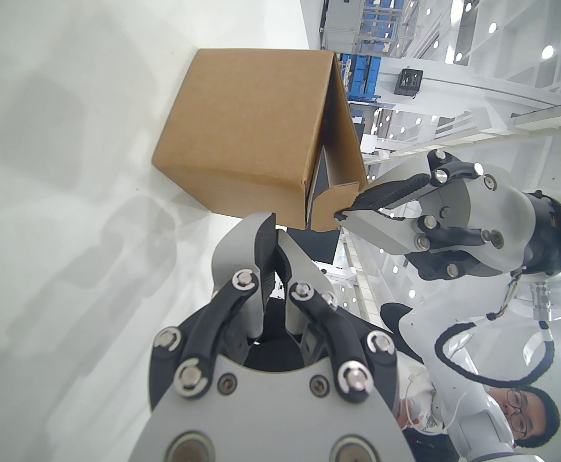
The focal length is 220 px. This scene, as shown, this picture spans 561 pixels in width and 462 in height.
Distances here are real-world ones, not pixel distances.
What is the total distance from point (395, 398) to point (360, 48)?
296.53 inches

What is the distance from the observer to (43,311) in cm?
6.8

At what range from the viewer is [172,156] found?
108mm

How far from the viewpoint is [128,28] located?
0.081 meters

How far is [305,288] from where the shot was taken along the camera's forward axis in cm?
8.2

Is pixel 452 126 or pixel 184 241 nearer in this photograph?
pixel 184 241

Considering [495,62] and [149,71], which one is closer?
[149,71]

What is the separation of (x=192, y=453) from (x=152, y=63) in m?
0.147

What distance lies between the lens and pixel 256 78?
4.55 inches

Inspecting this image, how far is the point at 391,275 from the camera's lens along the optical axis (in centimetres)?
634.3

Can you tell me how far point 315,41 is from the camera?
4.473 m

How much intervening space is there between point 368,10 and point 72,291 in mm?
7226

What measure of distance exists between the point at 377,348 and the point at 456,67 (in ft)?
27.898

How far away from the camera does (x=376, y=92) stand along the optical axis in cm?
647.9

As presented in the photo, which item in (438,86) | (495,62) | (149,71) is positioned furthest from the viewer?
(438,86)

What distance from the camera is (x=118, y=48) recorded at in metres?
0.080

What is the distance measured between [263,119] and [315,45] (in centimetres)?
602.2

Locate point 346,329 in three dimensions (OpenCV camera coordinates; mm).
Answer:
(21, 31, 68)

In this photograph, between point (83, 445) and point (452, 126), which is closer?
point (83, 445)

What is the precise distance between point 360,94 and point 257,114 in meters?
7.950

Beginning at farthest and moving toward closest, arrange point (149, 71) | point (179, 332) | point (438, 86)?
point (438, 86)
point (149, 71)
point (179, 332)

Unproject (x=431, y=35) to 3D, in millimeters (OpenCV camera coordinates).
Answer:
(4025, -5203, 5442)

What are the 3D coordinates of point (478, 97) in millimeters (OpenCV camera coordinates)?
(5475, -3677, 5715)
